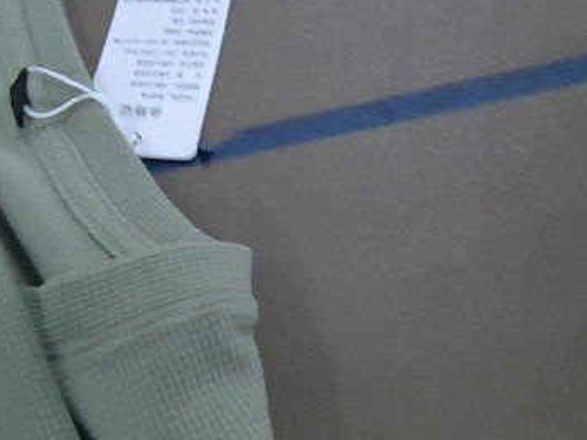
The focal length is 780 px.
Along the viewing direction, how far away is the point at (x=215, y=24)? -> 26.6 cm or so.
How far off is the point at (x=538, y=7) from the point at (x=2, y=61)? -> That's roughly 17.6 cm.
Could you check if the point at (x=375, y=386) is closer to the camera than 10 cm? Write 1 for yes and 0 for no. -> 0
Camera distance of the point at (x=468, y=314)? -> Roughly 21.2 cm from the viewpoint.
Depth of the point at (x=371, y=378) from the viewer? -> Maybe 20.2 cm.
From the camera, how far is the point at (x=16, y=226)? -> It's about 21.7 cm away.
